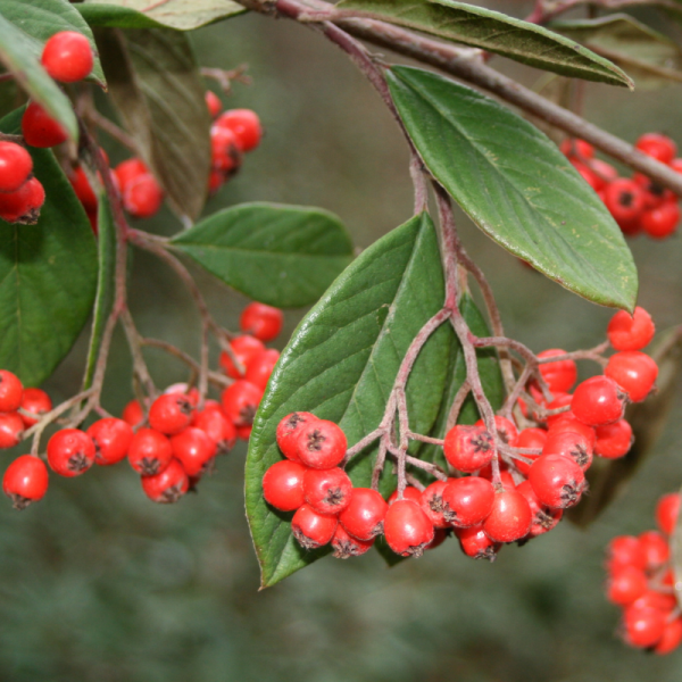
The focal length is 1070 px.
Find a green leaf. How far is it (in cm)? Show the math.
Location: (351, 371)
Edges: (263, 585), (430, 221)
Apparent span = sqrt((430 - 263)^2 + (585 - 221)^2) = 400 px
Physical span ≈ 5.5 cm
Depth = focal length * physical span / apparent span = 1070 * 5.5 / 400 = 14.7 cm
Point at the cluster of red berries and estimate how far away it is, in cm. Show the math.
Location: (477, 468)
Edges: (293, 526), (651, 387)
Apparent span = sqrt((651 - 293)^2 + (526 - 387)^2) = 384 px
Physical span ≈ 5.1 cm
Depth = focal length * physical span / apparent span = 1070 * 5.1 / 384 = 14.2 cm
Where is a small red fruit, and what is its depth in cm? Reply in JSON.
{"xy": [284, 485], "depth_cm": 13.9}
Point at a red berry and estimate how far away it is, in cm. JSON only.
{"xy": [407, 529], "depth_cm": 13.6}
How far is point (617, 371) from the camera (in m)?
0.155
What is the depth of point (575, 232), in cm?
15.2
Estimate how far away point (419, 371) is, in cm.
15.1
